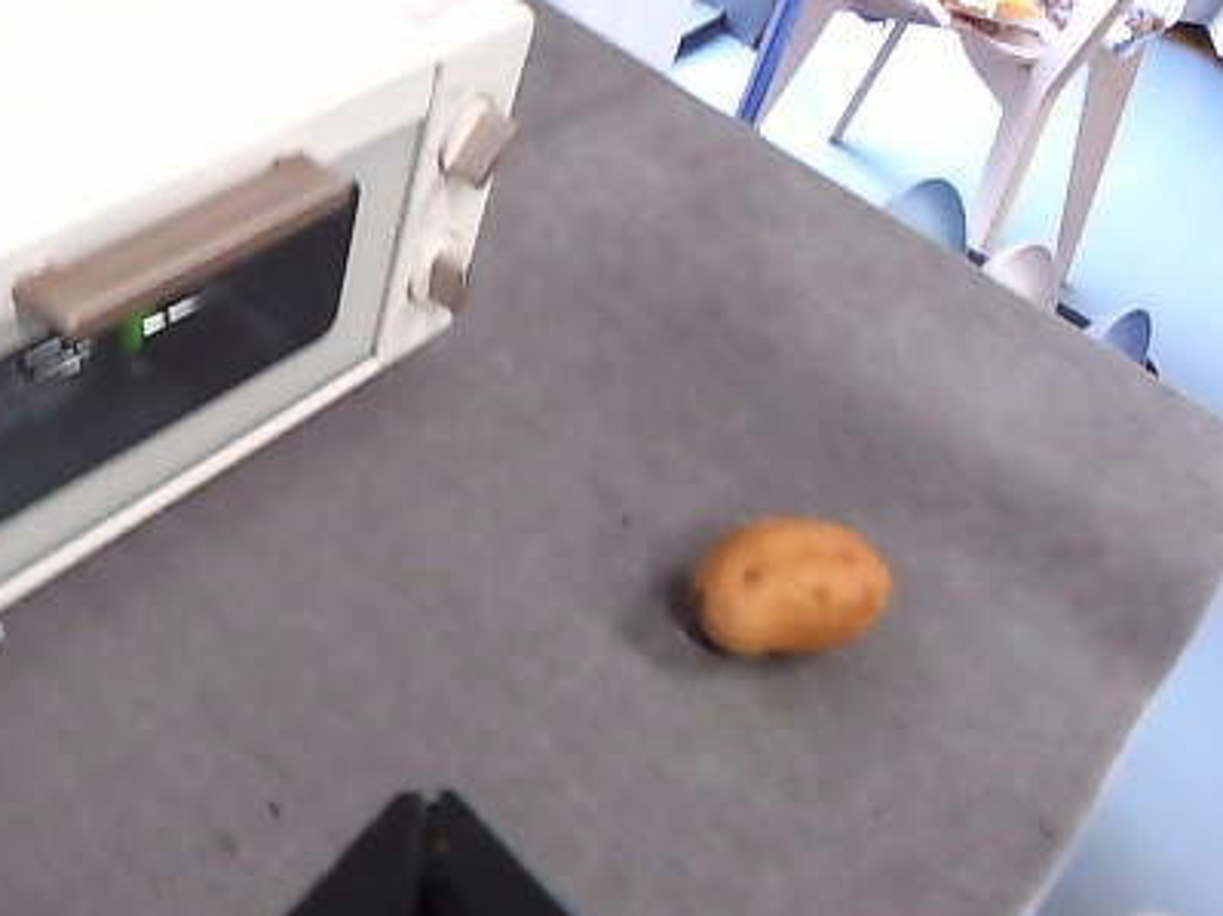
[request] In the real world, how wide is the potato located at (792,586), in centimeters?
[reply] 6.2 centimeters
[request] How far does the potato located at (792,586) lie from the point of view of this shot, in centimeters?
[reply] 62.7 centimeters
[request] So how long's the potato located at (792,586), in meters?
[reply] 0.089 meters
